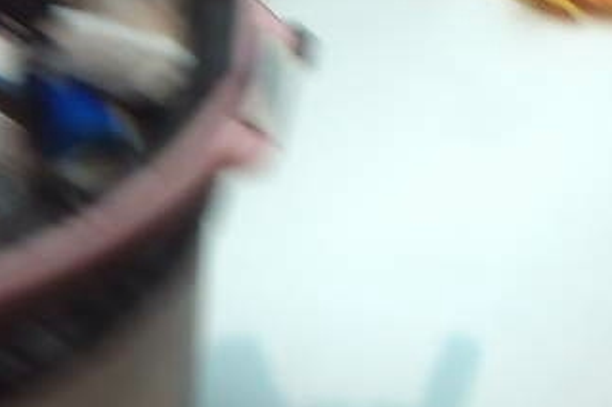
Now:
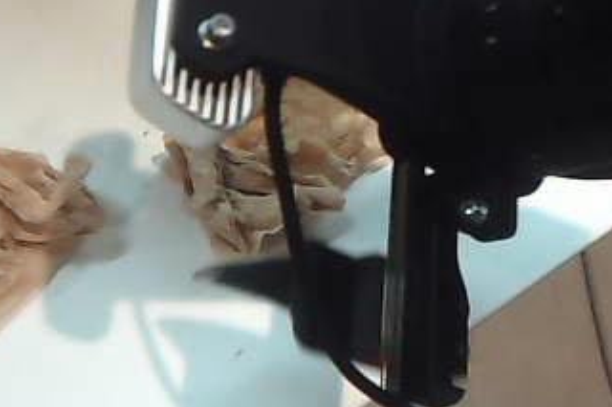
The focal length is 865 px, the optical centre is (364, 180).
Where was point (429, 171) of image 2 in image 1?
moved
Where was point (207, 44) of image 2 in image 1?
moved
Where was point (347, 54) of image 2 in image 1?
moved
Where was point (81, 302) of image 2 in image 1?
out of view
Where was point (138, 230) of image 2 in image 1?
out of view
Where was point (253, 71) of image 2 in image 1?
moved
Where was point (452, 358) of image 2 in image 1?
moved
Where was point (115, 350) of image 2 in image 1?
out of view
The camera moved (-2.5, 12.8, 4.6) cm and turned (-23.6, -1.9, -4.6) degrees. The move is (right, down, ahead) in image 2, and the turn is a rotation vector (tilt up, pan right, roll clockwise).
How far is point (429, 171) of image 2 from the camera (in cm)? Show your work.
Match in image 1: it moved, so can't triangulate
Depth by eye ≈ 23.9 cm
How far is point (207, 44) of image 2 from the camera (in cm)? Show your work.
Match in image 1: it moved, so can't triangulate
Depth by eye ≈ 18.1 cm
